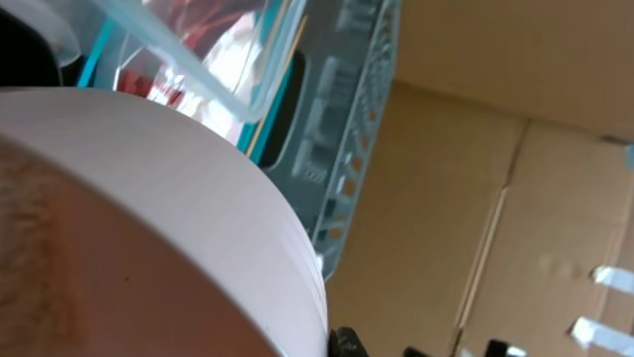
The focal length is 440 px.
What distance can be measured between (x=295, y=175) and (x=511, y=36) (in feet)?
1.614

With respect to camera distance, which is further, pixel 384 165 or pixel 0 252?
pixel 384 165

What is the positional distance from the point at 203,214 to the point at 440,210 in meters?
1.102

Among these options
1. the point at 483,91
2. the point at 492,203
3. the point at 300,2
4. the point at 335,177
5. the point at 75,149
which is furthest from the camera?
the point at 492,203

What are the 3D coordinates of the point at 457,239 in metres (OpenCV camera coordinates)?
(0.359, 0.156, 1.099)

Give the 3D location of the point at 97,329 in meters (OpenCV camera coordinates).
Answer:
(-0.070, 0.048, 0.138)

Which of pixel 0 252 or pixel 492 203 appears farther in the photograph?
pixel 492 203

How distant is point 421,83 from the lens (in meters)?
1.079

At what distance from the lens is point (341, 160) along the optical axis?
543 millimetres

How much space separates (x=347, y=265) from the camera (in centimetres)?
113.3

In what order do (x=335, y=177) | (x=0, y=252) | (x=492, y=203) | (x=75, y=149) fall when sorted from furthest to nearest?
(x=492, y=203)
(x=335, y=177)
(x=0, y=252)
(x=75, y=149)

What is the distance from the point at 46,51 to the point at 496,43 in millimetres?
791

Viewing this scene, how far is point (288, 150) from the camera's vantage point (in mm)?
534

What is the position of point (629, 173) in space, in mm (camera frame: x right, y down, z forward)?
(774, -12, 1054)

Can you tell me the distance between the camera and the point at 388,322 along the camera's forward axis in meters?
1.091

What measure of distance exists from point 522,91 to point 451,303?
1.746ft

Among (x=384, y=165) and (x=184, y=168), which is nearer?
(x=184, y=168)

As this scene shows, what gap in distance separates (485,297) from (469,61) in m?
0.573

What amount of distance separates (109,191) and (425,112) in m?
1.166

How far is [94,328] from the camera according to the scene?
137 millimetres

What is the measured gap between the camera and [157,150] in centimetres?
7.8

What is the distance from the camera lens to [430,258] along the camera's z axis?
3.615 ft

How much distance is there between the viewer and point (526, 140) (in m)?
1.110
